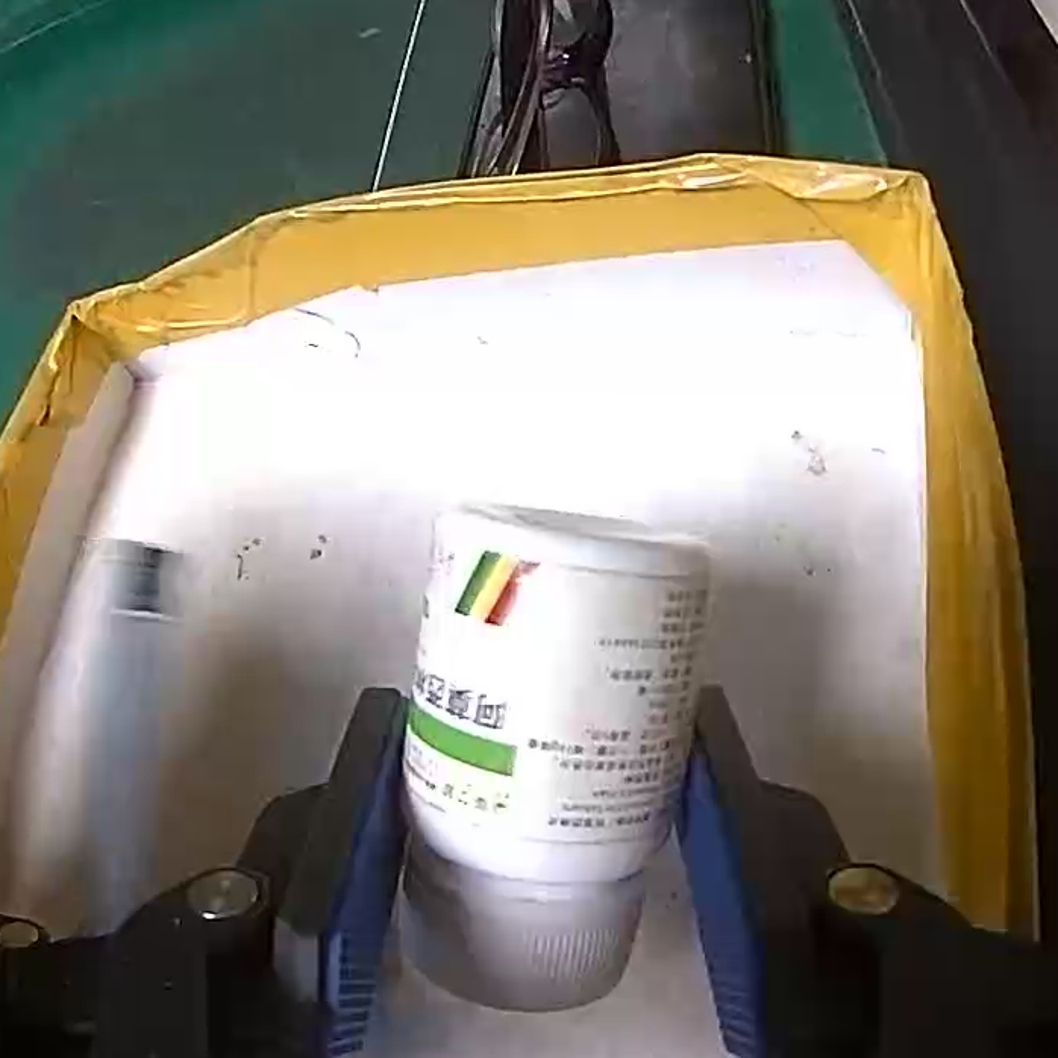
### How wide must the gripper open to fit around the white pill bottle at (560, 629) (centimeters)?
About 3cm

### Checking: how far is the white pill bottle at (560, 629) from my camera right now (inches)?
About 4in

